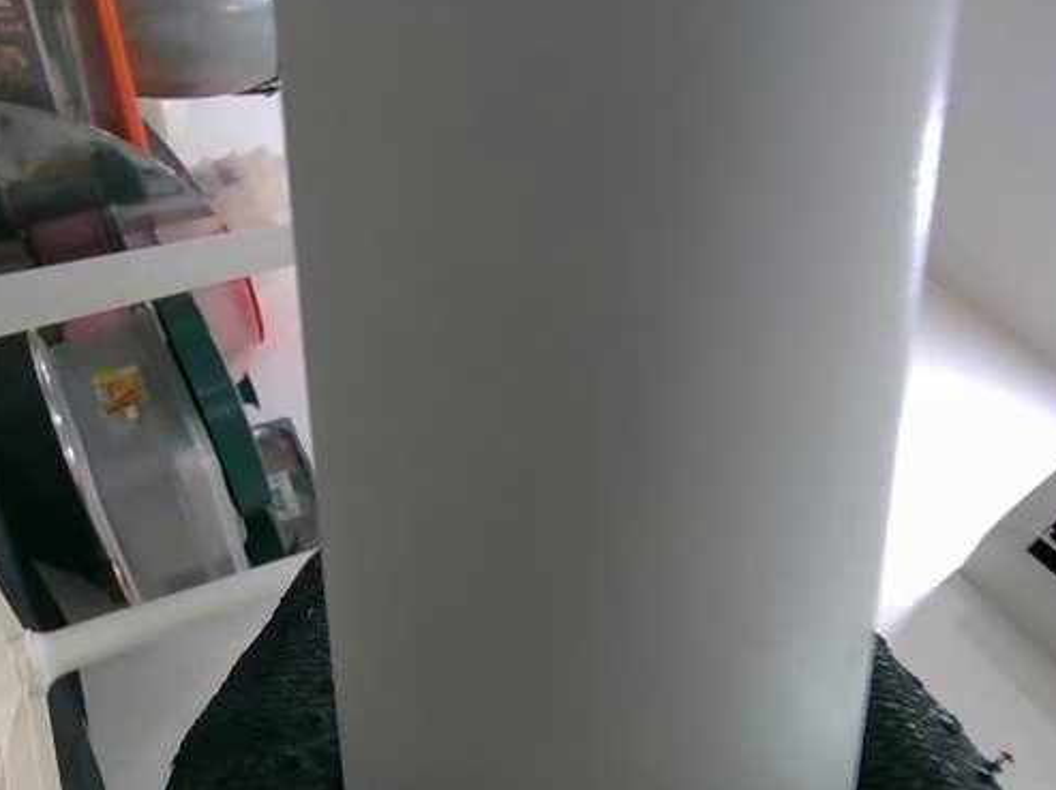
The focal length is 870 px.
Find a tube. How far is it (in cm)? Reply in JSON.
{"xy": [609, 382], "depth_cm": 5.7}
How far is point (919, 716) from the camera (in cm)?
6.6
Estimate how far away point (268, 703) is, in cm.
6.5
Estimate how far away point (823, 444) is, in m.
0.060
